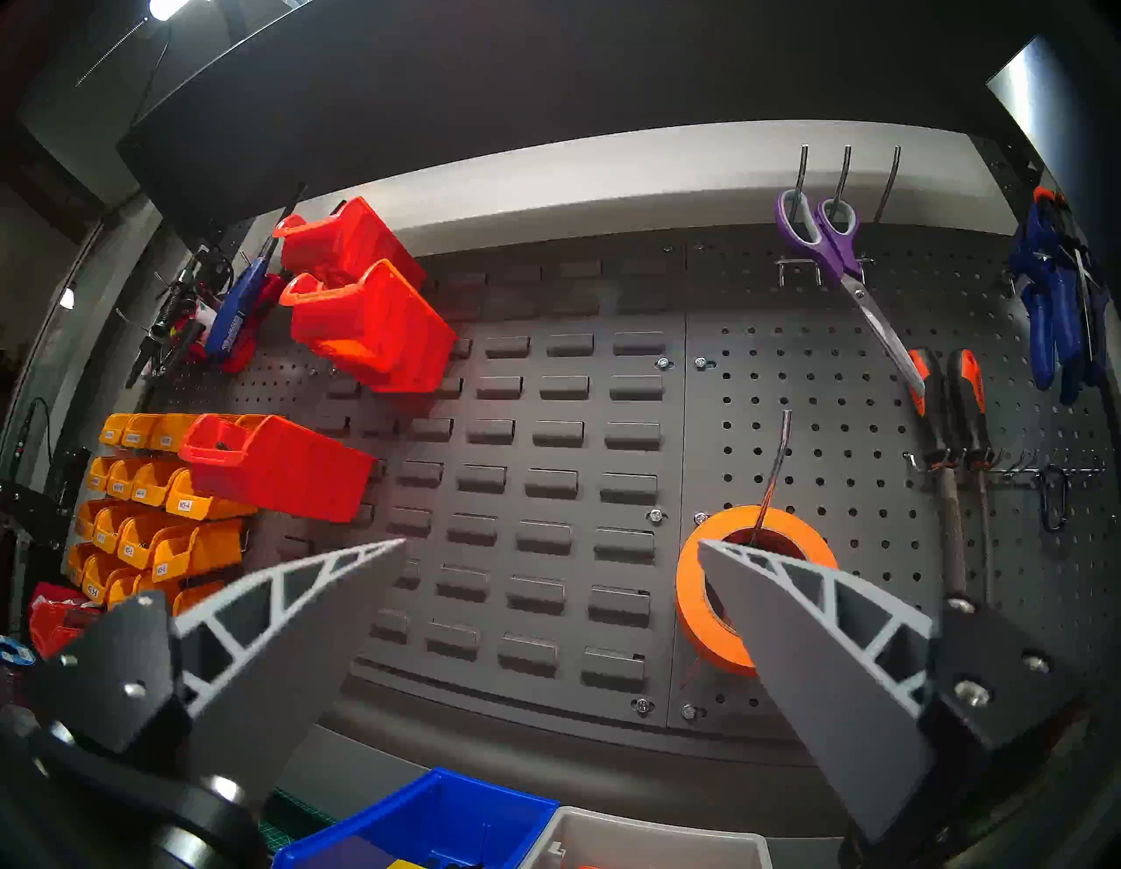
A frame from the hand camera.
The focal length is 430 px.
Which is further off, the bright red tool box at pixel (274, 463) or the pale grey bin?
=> The bright red tool box.
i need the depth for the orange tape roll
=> About 29.7 centimetres.
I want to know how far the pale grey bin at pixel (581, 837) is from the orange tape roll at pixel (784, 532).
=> About 26.5 centimetres.
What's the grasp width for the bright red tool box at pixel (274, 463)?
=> About 7.7 centimetres.
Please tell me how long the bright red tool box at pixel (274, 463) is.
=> About 17.8 centimetres.
